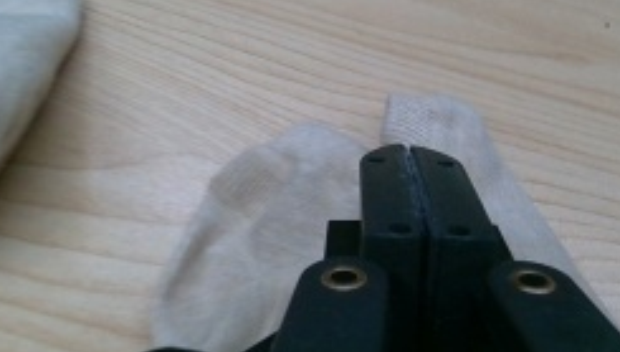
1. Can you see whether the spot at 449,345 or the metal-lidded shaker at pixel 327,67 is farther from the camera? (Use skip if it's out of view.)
skip
